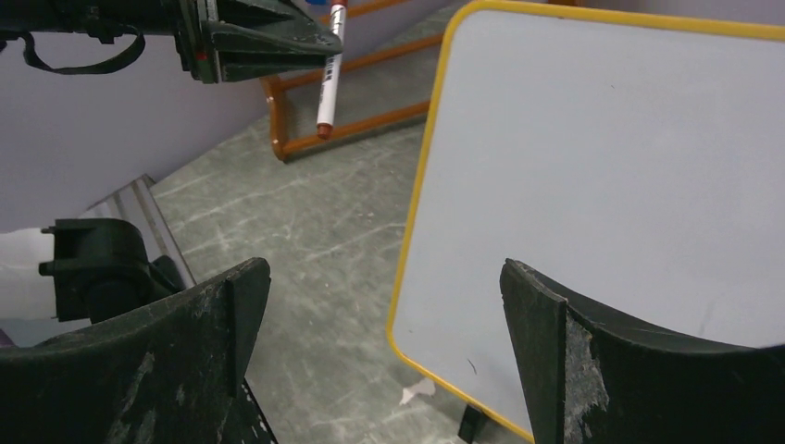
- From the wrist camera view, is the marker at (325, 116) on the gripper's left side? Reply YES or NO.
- YES
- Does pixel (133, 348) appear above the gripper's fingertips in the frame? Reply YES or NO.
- NO.
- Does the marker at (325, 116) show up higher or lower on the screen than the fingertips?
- In the picture, the marker at (325, 116) appears higher than the fingertips.
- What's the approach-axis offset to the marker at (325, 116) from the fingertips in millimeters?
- Looking down the gripper's axis, the fingertips are behind the marker at (325, 116) by 136 mm.
